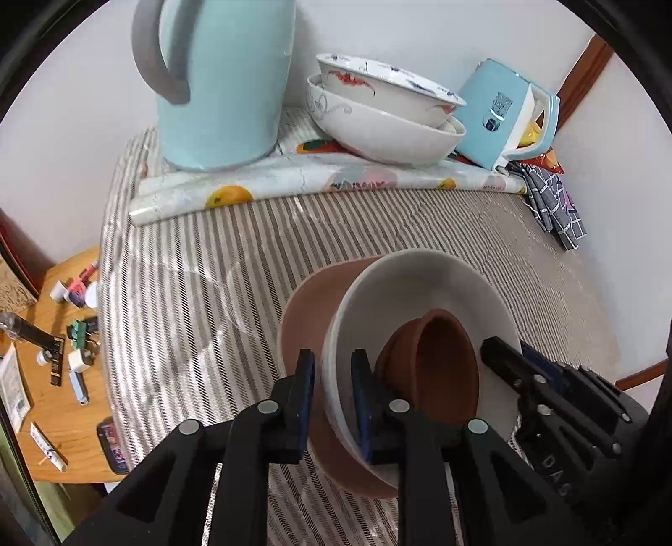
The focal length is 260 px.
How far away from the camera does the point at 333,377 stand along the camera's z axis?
8.6 cm

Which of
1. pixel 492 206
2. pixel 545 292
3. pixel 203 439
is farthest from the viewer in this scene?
pixel 492 206

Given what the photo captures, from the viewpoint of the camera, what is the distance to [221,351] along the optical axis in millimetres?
151

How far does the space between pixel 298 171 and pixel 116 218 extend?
17.1 cm

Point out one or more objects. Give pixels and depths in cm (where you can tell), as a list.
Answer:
- blue kettle (500, 114): 26.8 cm
- small brown bowl (441, 357): 12.6 cm
- white bowl (424, 290): 13.8 cm
- pink plate (307, 311): 15.3 cm
- light blue thermos jug (219, 80)

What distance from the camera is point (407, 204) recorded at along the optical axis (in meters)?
0.26

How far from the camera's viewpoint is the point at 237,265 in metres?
0.18

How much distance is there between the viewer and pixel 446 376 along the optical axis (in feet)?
0.41

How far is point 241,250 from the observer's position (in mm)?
184

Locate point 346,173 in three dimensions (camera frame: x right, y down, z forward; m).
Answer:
(0.013, -0.108, 0.217)

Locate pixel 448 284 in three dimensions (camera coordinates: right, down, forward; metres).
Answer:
(0.067, -0.005, 0.138)

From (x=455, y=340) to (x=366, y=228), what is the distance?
135 millimetres

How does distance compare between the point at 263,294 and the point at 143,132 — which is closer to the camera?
the point at 263,294

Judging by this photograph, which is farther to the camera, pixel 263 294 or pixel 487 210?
pixel 487 210

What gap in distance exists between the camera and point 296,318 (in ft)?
0.49

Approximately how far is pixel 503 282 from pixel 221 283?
0.29 meters

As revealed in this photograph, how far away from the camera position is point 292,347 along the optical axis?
140 mm

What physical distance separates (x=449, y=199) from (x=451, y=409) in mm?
262
